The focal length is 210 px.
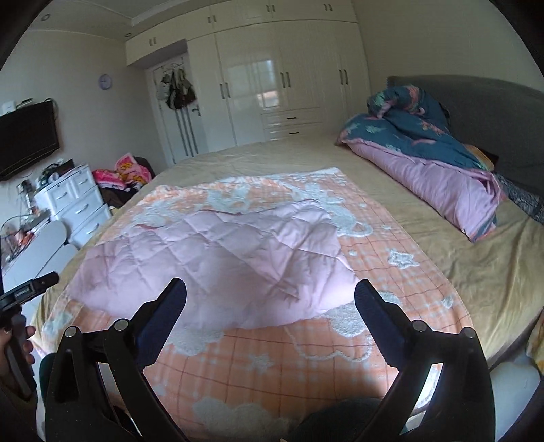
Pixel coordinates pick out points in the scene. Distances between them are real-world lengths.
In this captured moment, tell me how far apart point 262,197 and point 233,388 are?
0.627 metres

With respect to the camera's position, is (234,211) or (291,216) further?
(234,211)

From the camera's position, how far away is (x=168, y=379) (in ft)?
0.776

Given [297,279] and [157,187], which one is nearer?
[297,279]

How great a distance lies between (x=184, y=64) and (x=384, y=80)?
9.820 feet

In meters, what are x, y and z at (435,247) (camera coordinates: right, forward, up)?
(0.391, 0.380, -0.057)

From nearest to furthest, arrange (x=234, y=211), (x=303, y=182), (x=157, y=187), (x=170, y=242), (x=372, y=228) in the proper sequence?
1. (x=170, y=242)
2. (x=372, y=228)
3. (x=234, y=211)
4. (x=303, y=182)
5. (x=157, y=187)

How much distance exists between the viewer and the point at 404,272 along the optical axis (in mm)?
343

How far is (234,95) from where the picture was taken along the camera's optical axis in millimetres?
2384

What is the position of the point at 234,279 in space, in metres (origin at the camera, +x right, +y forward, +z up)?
(-0.054, 0.300, -0.083)

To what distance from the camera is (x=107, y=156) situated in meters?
1.841

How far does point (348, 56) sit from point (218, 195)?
2.830 m

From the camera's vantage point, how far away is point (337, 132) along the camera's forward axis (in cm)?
266.8

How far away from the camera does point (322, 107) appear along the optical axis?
8.177ft

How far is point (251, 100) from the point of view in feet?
7.983

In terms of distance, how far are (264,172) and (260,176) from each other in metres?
0.101

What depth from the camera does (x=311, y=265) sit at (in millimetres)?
290

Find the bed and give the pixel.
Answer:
[476,272]
